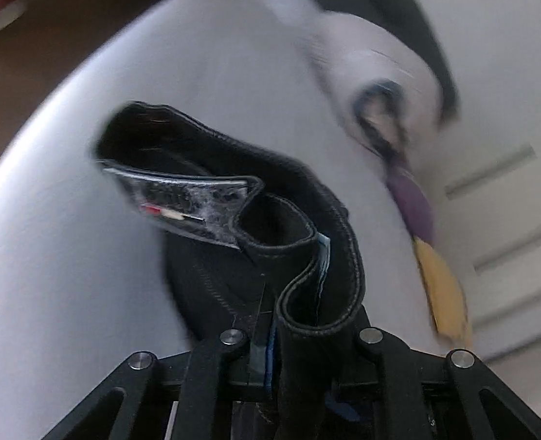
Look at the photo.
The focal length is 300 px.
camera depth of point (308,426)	10 centimeters
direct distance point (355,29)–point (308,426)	136 centimeters
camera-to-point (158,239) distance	32 centimeters
